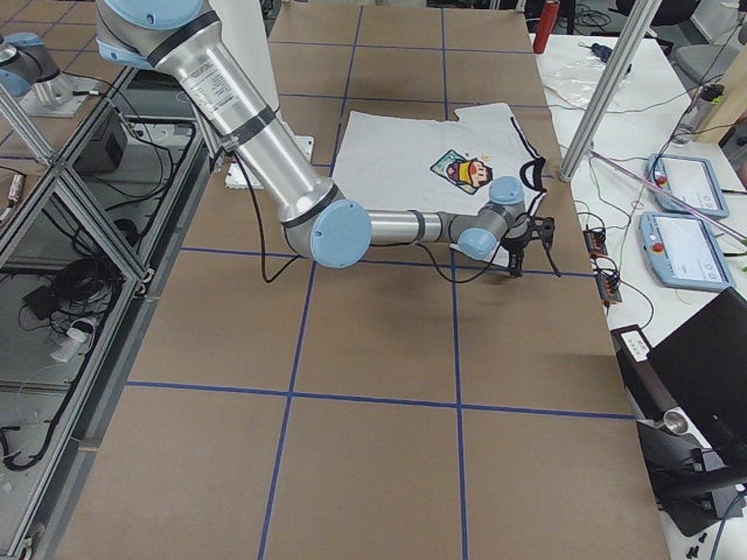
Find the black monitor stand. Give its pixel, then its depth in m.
(685, 473), 0.978 m
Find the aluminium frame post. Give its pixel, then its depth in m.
(640, 18), 1.011 m
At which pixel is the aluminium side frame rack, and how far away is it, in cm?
(85, 219), 173.3 cm
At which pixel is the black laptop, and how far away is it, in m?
(700, 366), 0.878 m
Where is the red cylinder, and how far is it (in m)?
(549, 18), 1.979 m
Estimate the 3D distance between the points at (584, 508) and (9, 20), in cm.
305.4
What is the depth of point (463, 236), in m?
0.960
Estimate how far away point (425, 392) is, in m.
1.026
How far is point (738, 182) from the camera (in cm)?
159.5
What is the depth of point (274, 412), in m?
0.997
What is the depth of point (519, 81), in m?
1.783
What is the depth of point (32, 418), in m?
1.703
